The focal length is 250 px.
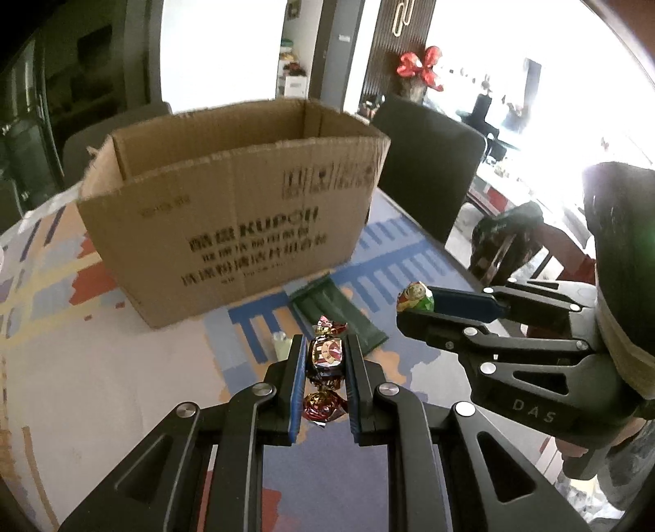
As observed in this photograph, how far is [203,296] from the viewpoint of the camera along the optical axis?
20.1 cm

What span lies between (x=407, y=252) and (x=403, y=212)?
3.54 inches

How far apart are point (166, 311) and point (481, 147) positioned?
28.66 inches

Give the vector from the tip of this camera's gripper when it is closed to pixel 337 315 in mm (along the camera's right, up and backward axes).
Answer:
(12, 1, -98)

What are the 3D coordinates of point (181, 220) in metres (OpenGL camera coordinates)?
(-0.089, 0.036, -0.136)

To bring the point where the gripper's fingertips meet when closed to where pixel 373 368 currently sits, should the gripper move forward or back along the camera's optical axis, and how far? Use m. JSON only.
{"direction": "back", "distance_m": 0.035}

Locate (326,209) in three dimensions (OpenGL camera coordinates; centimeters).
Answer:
(0.1, 5.6, -19.9)

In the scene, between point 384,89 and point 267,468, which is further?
point 384,89

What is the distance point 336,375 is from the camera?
0.365 ft

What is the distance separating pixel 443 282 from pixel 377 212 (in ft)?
0.472

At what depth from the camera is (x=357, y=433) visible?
2.69 inches

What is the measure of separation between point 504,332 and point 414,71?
2630 millimetres

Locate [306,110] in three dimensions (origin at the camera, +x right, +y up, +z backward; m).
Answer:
(-0.021, 0.198, -0.249)

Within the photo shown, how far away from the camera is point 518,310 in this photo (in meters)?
0.125

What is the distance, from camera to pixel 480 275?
1.400 ft

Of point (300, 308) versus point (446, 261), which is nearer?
point (300, 308)

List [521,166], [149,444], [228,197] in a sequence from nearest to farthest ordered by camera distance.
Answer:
[149,444], [228,197], [521,166]

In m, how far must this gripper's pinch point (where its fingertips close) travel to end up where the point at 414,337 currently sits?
0.055

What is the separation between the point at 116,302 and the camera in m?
0.206

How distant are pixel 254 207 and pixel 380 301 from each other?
0.162 m

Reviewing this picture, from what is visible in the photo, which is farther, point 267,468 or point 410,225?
point 410,225

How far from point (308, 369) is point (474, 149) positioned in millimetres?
679

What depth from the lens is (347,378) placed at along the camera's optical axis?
0.098 m

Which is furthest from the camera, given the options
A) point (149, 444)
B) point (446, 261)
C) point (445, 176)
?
point (445, 176)

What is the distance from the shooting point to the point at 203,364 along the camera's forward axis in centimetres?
19.1

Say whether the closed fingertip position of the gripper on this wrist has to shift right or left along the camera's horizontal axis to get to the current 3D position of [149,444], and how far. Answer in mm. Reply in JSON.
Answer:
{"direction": "left", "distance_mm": 51}

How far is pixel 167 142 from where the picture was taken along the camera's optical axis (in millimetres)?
195
